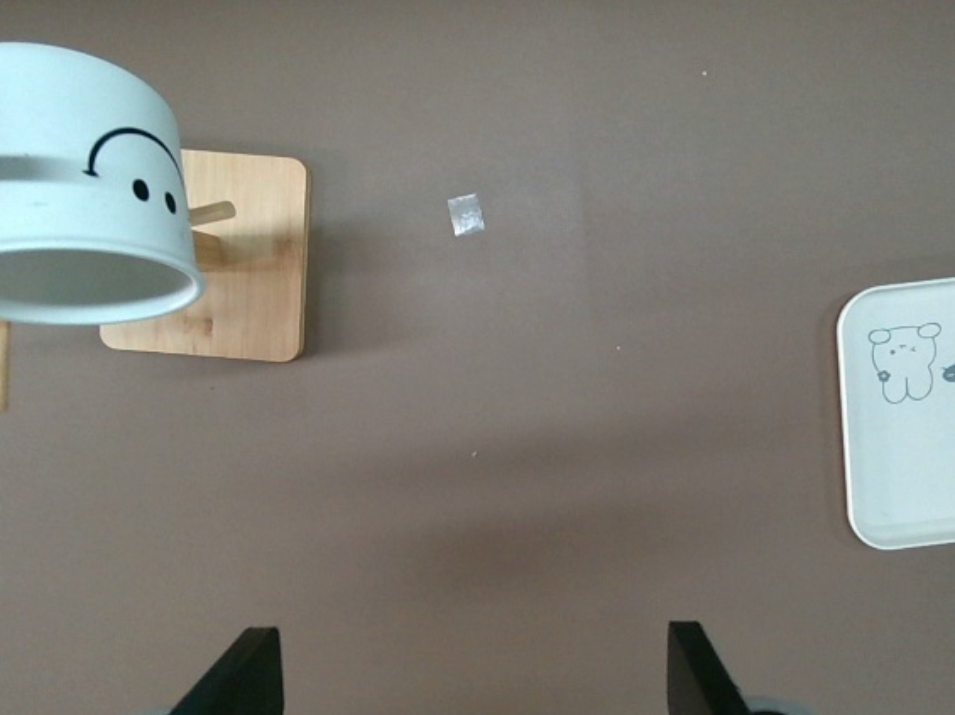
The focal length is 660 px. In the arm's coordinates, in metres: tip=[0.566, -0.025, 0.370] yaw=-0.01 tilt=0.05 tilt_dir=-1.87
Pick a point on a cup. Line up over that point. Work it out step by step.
Cup: at (76, 181)
Going straight down, the gripper lands at: (514, 406)
Error right in the picture ~ -0.154 m
Error up in the picture ~ 0.132 m
Picture right, in the arm's axes = (cos(yaw), sin(yaw)) = (cos(-0.01), sin(-0.01)) = (1.000, -0.010)
Picture up, in the arm's axes = (-sin(yaw), cos(yaw)) = (0.010, 1.000)
Move = error right * picture right + error up * picture up = -0.154 * (1.000, -0.010) + 0.132 * (0.010, 1.000) = (-0.153, 0.134) m
Target = tip + move = (0.566, -0.025) + (-0.153, 0.134) = (0.413, 0.109) m
Distance to move = sqrt((-0.153)**2 + 0.134**2) = 0.203 m
Lined up to begin with (within 0.02 m)? 0.203 >= 0.02, so no
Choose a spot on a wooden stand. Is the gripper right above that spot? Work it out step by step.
Wooden stand: at (210, 257)
Going straight down, the gripper lands at: (514, 406)
Error right in the picture ~ -0.230 m
Error up in the picture ~ 0.124 m
Picture right, in the arm's axes = (cos(yaw), sin(yaw)) = (cos(-0.01), sin(-0.01)) = (1.000, -0.010)
Picture up, in the arm's axes = (-sin(yaw), cos(yaw)) = (0.010, 1.000)
Move = error right * picture right + error up * picture up = -0.230 * (1.000, -0.010) + 0.124 * (0.010, 1.000) = (-0.229, 0.126) m
Target = tip + move = (0.566, -0.025) + (-0.229, 0.126) = (0.337, 0.101) m
Distance to move = sqrt((-0.229)**2 + 0.126**2) = 0.261 m
Lined up (within 0.02 m)? 0.261 >= 0.02, so no
